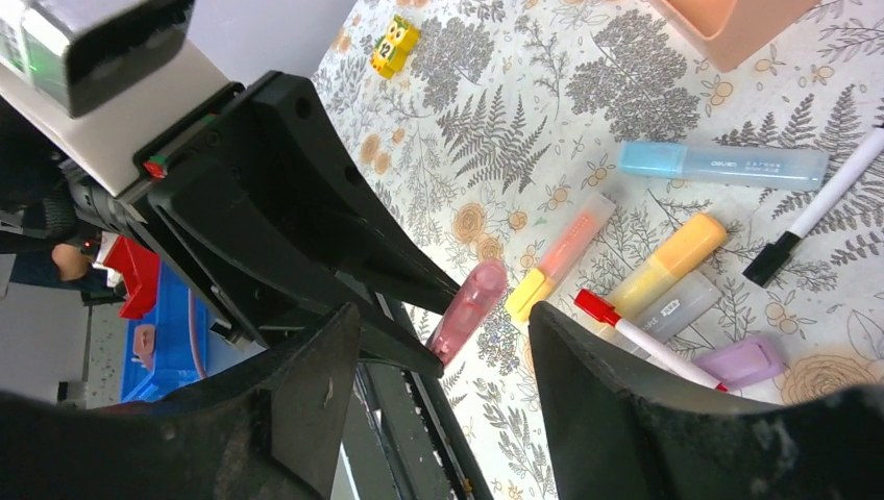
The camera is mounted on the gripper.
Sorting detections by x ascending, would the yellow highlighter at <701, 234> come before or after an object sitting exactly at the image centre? After
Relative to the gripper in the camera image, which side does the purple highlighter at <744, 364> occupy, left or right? Right
